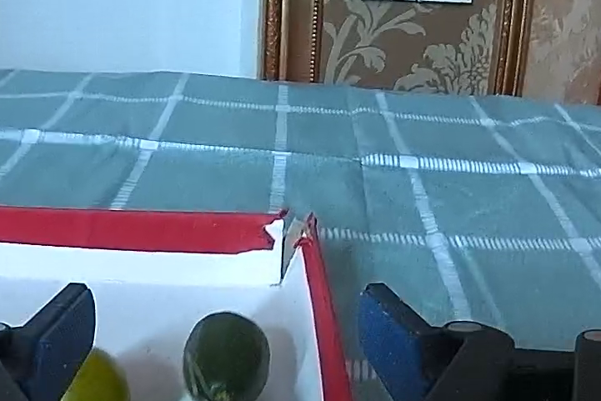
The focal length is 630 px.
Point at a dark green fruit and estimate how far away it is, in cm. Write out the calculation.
Position in the image: (226, 353)
Endpoints: (184, 355), (268, 367)
Apparent size = sqrt((268 - 184)**2 + (367 - 355)**2) = 85 px
Real size ~ 2.8 cm
Depth = focal length * real size / apparent size = 630 * 2.8 / 85 = 20.8 cm
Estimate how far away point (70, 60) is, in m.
0.847
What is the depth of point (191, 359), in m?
0.199
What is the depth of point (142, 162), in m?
0.409
